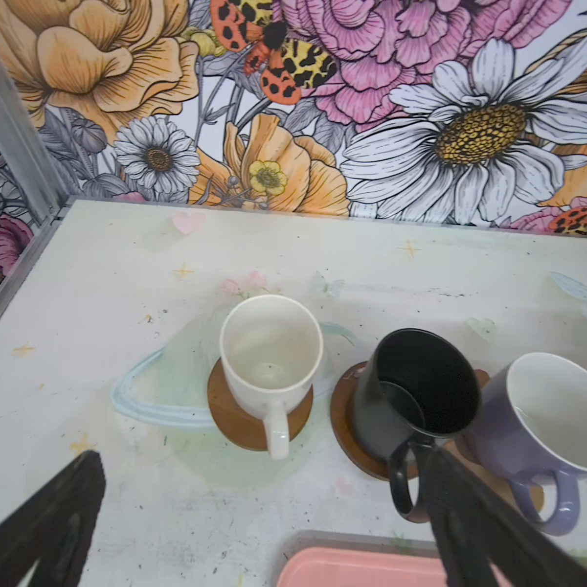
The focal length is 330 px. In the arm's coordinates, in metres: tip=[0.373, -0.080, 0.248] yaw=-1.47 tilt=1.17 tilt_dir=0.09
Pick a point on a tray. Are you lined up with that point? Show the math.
Tray: pixel (367, 567)
Where the gripper would land if lowered vertically: (254, 547)
Offset right in the image ≈ 0.090 m
Offset up in the image ≈ -0.013 m
Image right, in the arm's axes = (cos(yaw), sin(yaw)) = (cos(-1.47), sin(-1.47)) = (0.101, -0.995)
Image up, in the arm's axes = (-sin(yaw), cos(yaw)) = (0.995, 0.101)
Move = offset right × image right + offset up × image up = 0.090 × (0.101, -0.995) + (-0.013) × (0.995, 0.101) = (-0.004, -0.091) m
New position = tip + move = (0.373, -0.080) + (-0.004, -0.091) = (0.369, -0.171) m
Length of the move = √((-0.004)² + (-0.091)²) = 0.091 m
Lined up (within 0.02 m)? 0.091 ≥ 0.02, so no
